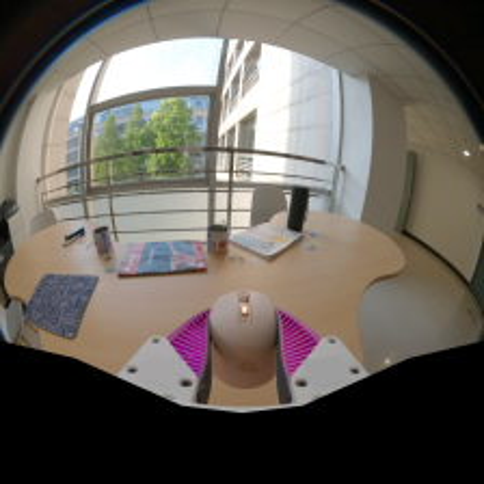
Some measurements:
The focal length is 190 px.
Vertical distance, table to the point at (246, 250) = 0.0 cm
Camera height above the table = 31.7 cm
